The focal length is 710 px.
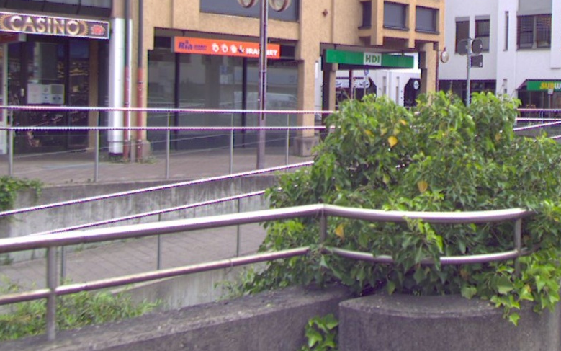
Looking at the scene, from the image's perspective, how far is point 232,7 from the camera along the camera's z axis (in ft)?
56.9

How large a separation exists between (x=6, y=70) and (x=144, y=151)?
3.74 meters

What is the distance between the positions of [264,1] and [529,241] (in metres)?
7.22

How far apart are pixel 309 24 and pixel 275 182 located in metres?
15.0

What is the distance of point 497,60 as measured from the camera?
122 ft

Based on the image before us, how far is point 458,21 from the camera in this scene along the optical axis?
38984mm

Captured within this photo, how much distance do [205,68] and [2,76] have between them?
17.6 feet

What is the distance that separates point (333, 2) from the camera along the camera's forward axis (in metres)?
19.1

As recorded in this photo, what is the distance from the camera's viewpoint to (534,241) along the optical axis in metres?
12.9

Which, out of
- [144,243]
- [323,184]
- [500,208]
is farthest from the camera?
[500,208]

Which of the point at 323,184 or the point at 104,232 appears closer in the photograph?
the point at 323,184

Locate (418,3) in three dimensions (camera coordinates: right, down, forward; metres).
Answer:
(3.98, -4.74, 20.06)

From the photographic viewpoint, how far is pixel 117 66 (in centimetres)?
1569

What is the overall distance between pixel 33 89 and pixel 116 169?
421 cm

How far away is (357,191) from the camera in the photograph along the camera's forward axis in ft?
12.7

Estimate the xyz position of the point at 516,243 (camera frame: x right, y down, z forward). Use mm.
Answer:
(4412, 1216, 13141)

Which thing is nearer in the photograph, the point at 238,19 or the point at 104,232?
the point at 104,232

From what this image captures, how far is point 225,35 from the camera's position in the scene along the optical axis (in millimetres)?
18784

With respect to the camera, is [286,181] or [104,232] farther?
[104,232]

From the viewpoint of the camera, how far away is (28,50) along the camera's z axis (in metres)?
17.0

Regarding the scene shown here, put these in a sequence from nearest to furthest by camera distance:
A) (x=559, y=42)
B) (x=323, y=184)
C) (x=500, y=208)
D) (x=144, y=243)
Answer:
(x=323, y=184), (x=144, y=243), (x=500, y=208), (x=559, y=42)

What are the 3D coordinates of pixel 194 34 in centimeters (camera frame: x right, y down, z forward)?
(-220, -355, 1862)

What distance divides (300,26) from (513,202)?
7.24 meters
